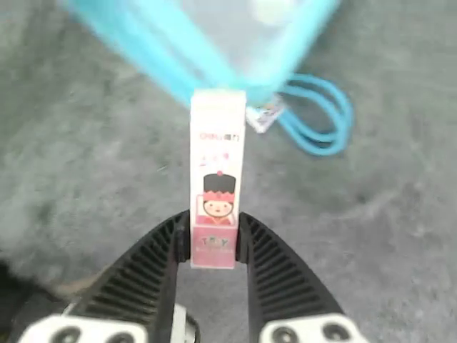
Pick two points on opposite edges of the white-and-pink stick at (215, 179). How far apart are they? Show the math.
Actual size ≈ 1.7 cm
Edge pixels: (190, 179), (240, 179)
Apparent size = 240 − 190 = 50 px
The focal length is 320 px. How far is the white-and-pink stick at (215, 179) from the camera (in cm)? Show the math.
Distance from the camera = focal length × actual size ÷ apparent size = 320 × 1.7 ÷ 50 = 10.9 cm
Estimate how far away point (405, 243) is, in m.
0.259
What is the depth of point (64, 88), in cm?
21.1
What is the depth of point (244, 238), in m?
0.118
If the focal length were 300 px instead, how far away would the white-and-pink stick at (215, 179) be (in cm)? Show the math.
Distance from the camera = focal length × actual size ÷ apparent size = 300 × 1.7 ÷ 50 = 10.2 cm
